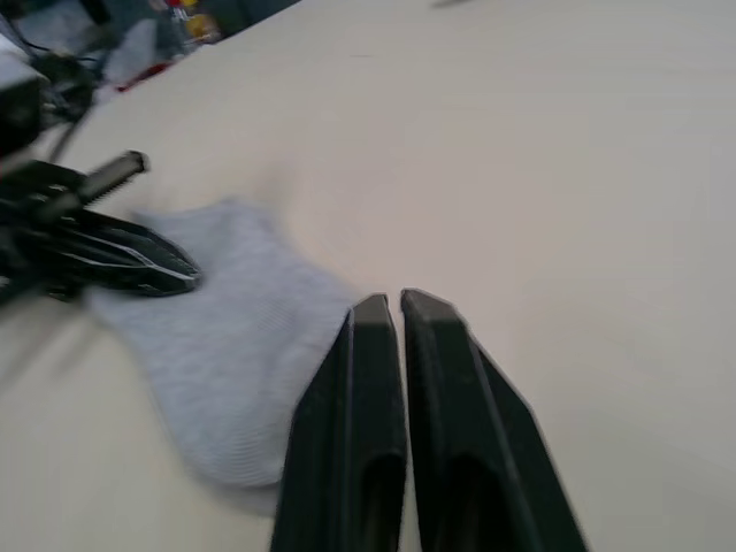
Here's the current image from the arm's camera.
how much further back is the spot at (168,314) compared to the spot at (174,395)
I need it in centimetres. approx. 4.8 cm
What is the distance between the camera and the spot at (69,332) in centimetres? approx. 24.6 cm
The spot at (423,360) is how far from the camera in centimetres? approx. 7.1 cm
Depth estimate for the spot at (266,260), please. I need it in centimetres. approx. 20.3 cm
